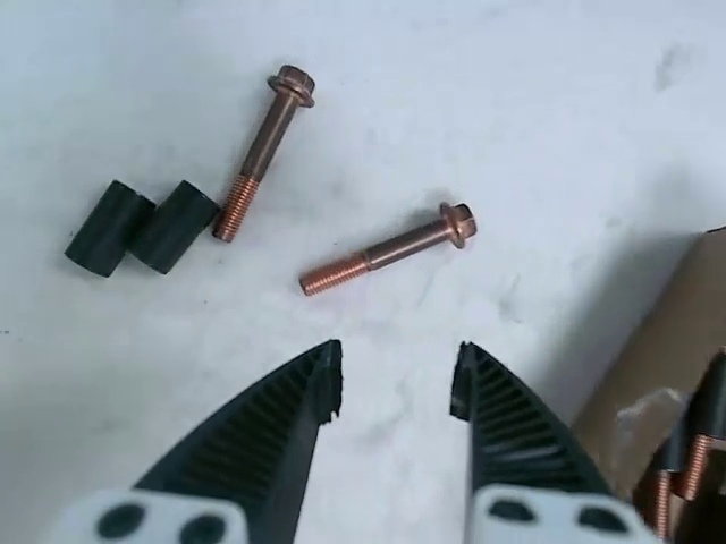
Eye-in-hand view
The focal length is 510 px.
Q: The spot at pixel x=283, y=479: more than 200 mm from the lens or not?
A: No.
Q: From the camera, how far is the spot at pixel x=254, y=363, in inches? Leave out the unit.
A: 8.0
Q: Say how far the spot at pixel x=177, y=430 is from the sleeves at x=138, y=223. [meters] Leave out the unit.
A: 0.080
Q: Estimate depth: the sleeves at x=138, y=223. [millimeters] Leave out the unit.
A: 192
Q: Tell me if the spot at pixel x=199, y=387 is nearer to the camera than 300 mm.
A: Yes.
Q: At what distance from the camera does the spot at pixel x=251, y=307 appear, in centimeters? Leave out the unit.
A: 20.4
